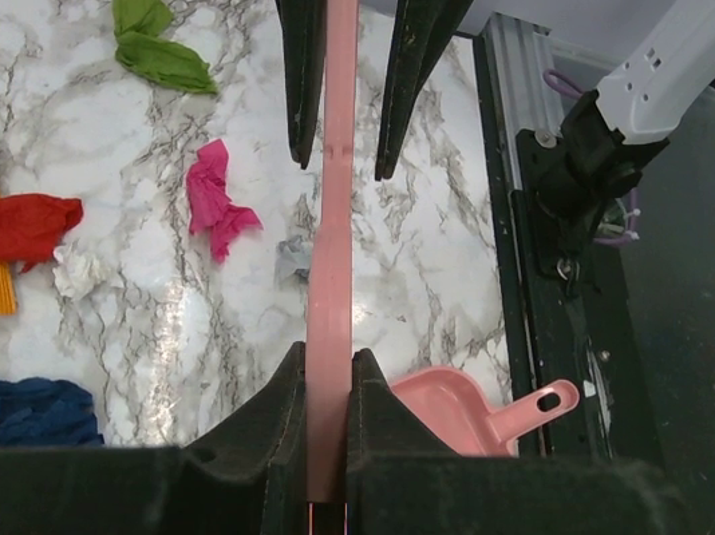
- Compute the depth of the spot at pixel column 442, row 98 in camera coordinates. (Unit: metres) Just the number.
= 0.636
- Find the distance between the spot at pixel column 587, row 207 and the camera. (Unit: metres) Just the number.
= 0.544
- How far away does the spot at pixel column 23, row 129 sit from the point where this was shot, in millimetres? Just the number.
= 457
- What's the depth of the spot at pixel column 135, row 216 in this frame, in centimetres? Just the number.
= 45.1
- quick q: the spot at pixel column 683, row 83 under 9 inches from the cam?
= No.
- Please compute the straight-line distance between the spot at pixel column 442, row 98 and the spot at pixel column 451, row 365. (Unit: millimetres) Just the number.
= 334
